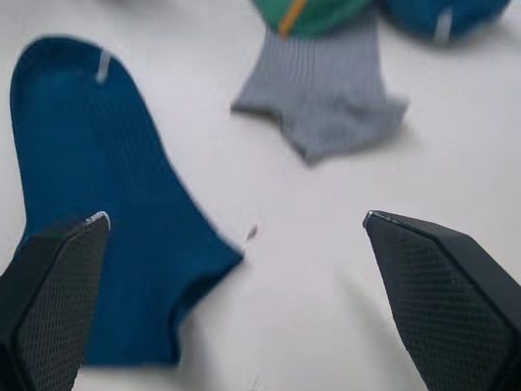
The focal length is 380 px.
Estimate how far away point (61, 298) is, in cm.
7.1
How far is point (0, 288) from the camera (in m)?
0.064
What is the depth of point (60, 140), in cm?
21.4
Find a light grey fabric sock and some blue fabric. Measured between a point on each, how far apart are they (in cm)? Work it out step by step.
Light grey fabric sock: at (320, 86), depth ≈ 22.5 cm
Blue fabric: at (92, 156), depth ≈ 20.6 cm
Gap in the image plane ≈ 13.6 cm
Depth gap = 22.5 - 20.6 = 1.9 cm
Straight-line distance = √(gap in the image plane² + depth gap²) = √(13.6² + 1.9²) = 13.7 cm
